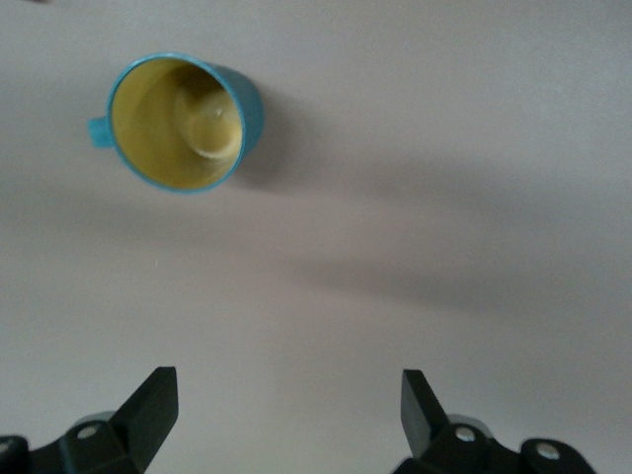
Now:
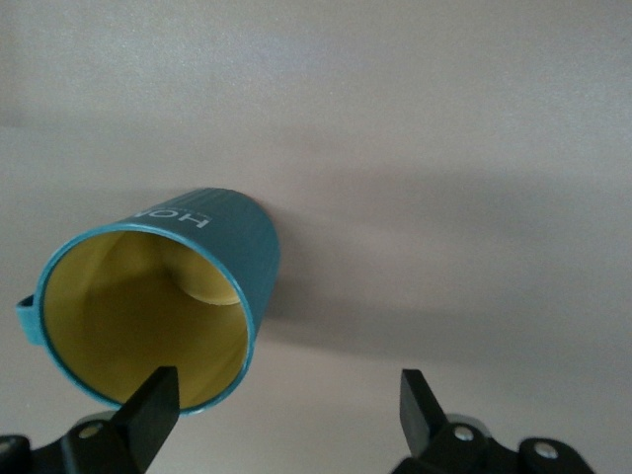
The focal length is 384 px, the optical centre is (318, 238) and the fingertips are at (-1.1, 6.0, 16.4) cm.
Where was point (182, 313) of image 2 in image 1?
[186, 152]
